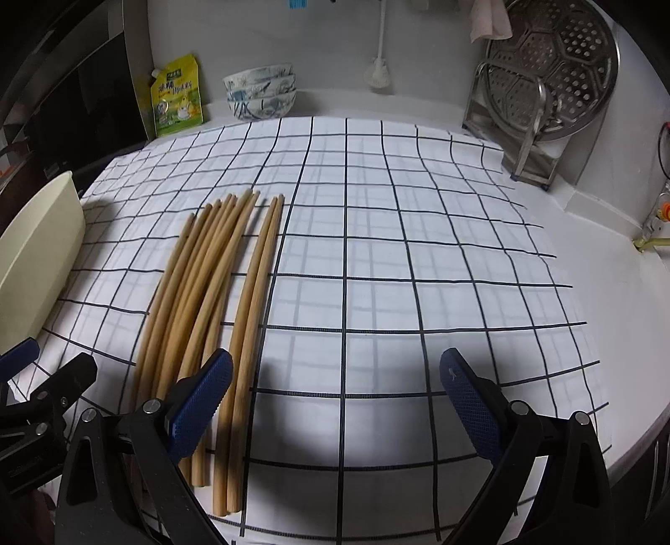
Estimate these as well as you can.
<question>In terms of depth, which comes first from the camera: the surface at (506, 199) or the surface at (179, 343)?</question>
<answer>surface at (179, 343)</answer>
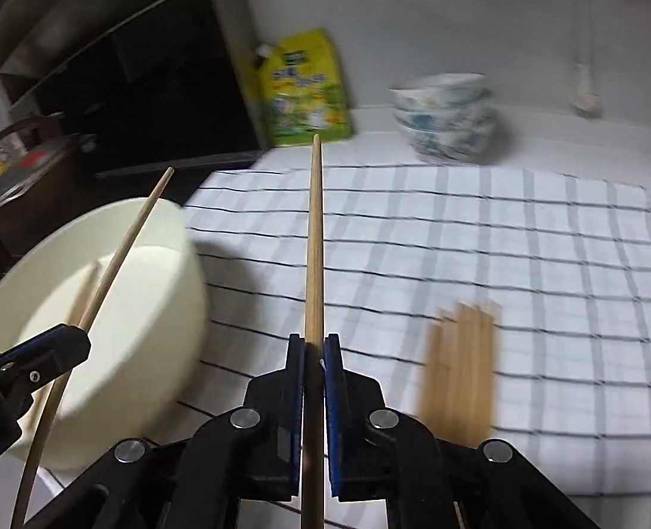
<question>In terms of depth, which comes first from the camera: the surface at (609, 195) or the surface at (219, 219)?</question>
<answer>surface at (609, 195)</answer>
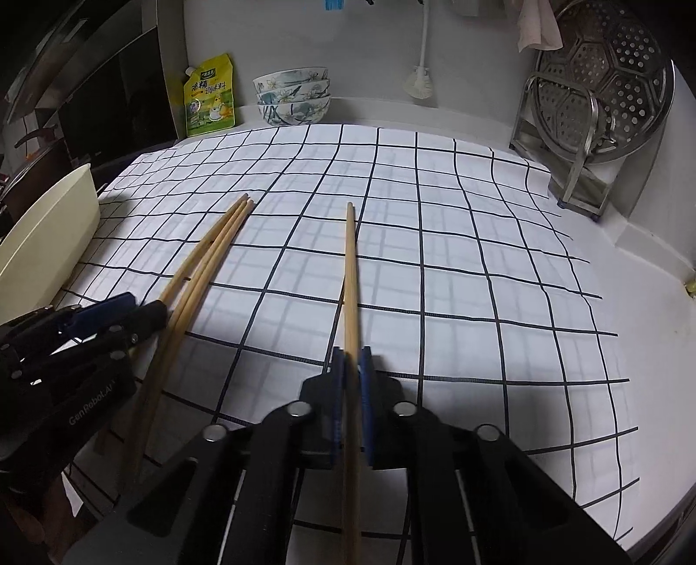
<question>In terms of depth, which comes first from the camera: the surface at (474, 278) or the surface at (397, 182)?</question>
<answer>surface at (474, 278)</answer>
